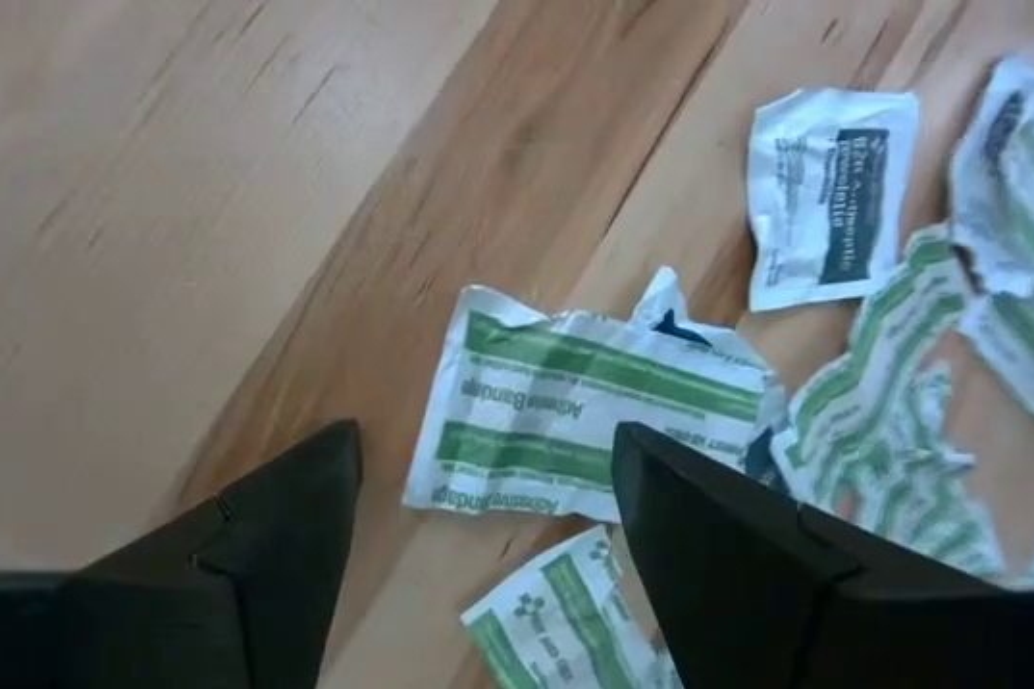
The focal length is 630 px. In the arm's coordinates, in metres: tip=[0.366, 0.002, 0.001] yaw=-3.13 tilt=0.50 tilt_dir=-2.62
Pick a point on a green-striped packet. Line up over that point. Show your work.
Green-striped packet: pixel (545, 376)
Spot straight below the gripper: (489, 460)
Offset right in the picture ≈ 0.007 m
Offset up in the picture ≈ 0.015 m
Picture right, in the arm's axes = (cos(yaw), sin(yaw)) = (cos(-3.13), sin(-3.13)) = (-1.000, -0.012)
Picture up, in the arm's axes = (-sin(yaw), cos(yaw)) = (0.012, -1.000)
Move = offset right × picture right + offset up × picture up = 0.007 × (-1.000, -0.012) + 0.015 × (0.012, -1.000) = (-0.007, -0.015) m
Target = tip + move = (0.366, 0.002) + (-0.007, -0.015) = (0.359, -0.013) m
Distance to move = √((-0.007)² + (-0.015)²) = 0.017 m
Lined up before the move (within 0.02 m)? 0.017 < 0.02, so yes
